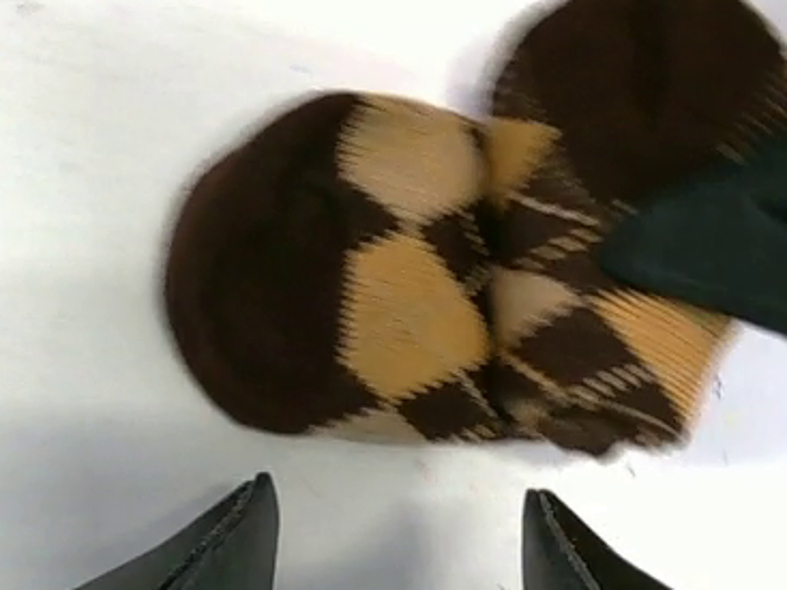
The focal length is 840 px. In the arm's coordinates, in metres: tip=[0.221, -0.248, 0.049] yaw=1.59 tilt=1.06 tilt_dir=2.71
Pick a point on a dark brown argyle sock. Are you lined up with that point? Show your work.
Dark brown argyle sock: pixel (652, 78)
Where the gripper would land, going straight down: (290, 488)
Error right in the image ≈ 0.053 m
Error up in the image ≈ 0.086 m
Image right, in the arm's axes = (cos(yaw), sin(yaw)) = (cos(1.59), sin(1.59)) = (-0.019, 1.000)
Image up, in the arm's axes = (-sin(yaw), cos(yaw)) = (-1.000, -0.019)
Move = error right · image right + error up · image up = 0.053 · (-0.019, 1.000) + 0.086 · (-1.000, -0.019) = (-0.087, 0.051) m
Goal = tip + move = (0.221, -0.248) + (-0.087, 0.051) = (0.134, -0.197) m
Length of the move = √((-0.087)² + 0.051²) = 0.101 m
Lined up (within 0.02 m)? 0.101 ≥ 0.02, so no
